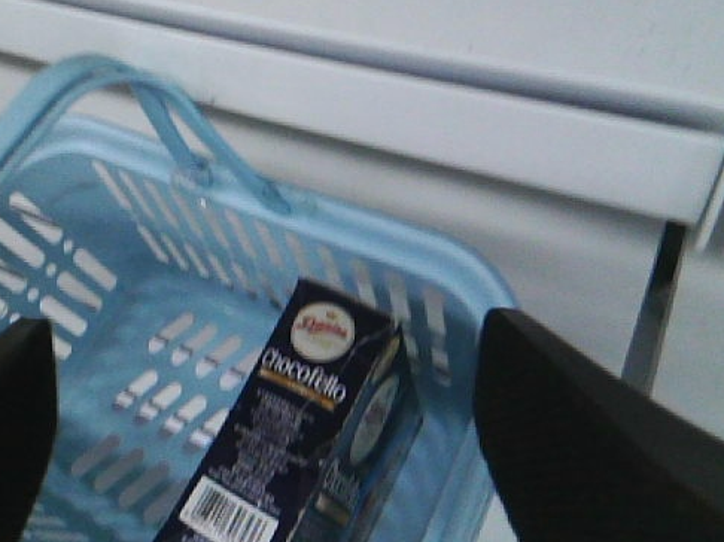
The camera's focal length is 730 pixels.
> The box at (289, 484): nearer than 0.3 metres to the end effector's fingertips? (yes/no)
yes
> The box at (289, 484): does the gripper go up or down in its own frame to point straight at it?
down
